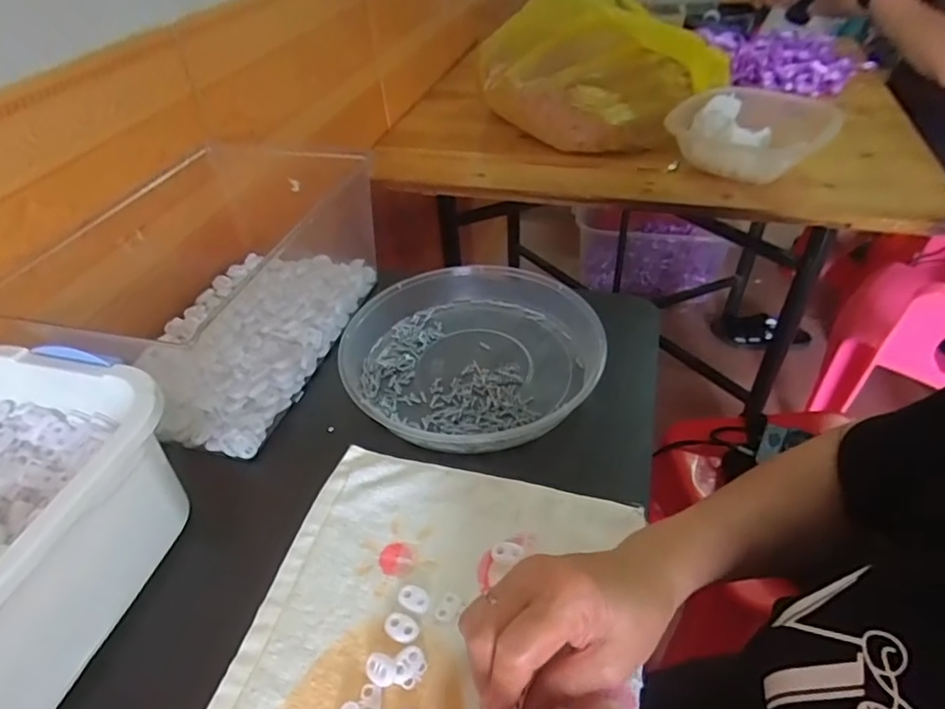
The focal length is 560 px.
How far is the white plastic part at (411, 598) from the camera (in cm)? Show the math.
Endpoints: (397, 599), (429, 599)
Physical size ≈ 2.1 cm
Size in the image = 429 - 397 = 32 px
Distance from the camera = focal length * physical size / size in the image = 560 * 2.1 / 32 = 36.8 cm
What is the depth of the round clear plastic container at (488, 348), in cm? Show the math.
Endpoints: (337, 358), (607, 358)
Physical size ≈ 25.4 cm
Size in the image = 607 - 337 = 270 px
Distance from the camera = focal length * physical size / size in the image = 560 * 25.4 / 270 = 52.7 cm
